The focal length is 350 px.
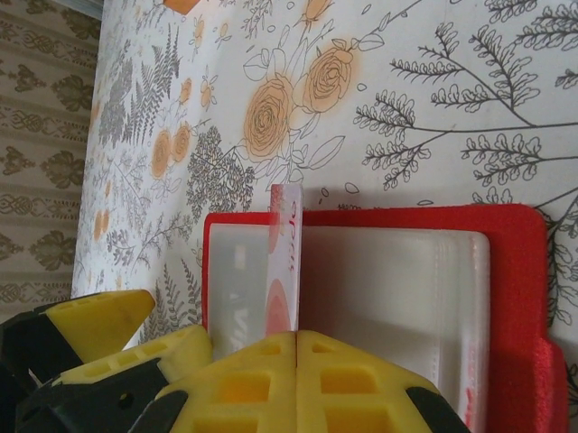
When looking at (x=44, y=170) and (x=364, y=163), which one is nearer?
(x=364, y=163)

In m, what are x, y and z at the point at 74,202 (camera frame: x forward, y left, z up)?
(0.619, 0.385, 0.024)

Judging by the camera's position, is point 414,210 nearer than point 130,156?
Yes

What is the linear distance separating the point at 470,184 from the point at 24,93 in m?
0.724

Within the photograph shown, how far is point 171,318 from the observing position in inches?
9.26

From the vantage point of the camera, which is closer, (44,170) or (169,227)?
(169,227)

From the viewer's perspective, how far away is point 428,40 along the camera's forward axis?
108 mm

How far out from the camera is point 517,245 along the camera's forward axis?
79 mm

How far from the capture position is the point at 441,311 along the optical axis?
0.089 meters

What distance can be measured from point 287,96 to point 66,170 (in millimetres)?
602

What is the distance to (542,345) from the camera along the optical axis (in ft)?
0.243

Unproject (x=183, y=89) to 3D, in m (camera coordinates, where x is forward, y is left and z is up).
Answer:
(0.262, 0.080, 0.094)

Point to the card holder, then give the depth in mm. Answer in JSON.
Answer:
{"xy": [517, 271], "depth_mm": 79}

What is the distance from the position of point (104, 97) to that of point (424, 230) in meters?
0.534

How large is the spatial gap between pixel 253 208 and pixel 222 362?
10.4 centimetres

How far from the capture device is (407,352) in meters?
0.095

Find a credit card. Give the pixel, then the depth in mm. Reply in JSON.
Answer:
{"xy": [286, 262], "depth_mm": 105}

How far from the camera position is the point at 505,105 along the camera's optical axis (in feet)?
0.291

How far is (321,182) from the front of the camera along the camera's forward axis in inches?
5.44
